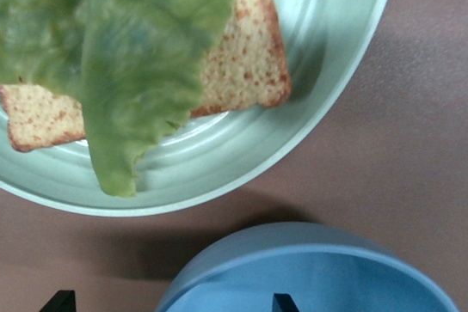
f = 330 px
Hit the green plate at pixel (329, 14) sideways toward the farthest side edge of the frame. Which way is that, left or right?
left

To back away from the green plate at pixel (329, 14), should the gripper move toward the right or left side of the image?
left

